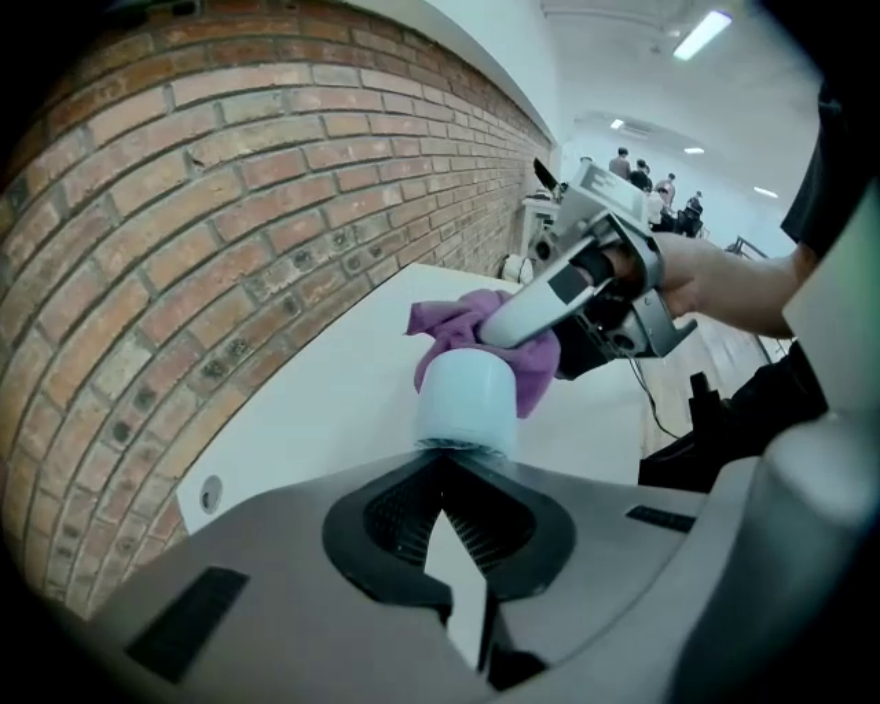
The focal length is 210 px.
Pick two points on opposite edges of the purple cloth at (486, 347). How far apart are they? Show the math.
Physical size: about 10.7 cm
Edge pixels: (409, 326), (556, 366)
Size in pixels = sqrt((556 - 409)^2 + (366 - 326)^2) = 152 px
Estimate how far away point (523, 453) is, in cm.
25.0
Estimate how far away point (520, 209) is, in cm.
154.1
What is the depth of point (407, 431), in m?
0.29
